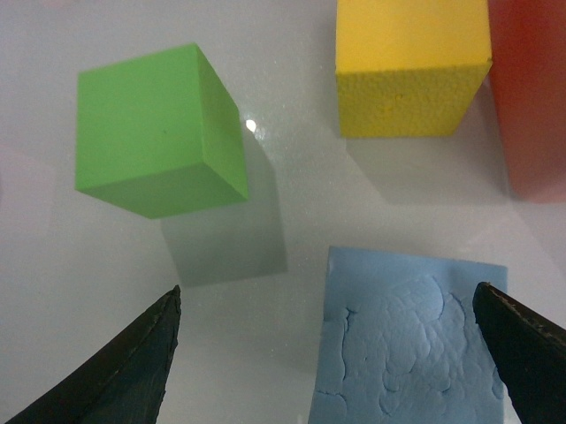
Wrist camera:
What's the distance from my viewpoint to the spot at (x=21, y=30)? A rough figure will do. Around 11 in.
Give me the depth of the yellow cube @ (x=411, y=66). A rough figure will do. Around 5 in.
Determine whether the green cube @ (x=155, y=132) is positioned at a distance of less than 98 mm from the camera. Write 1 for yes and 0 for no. 0
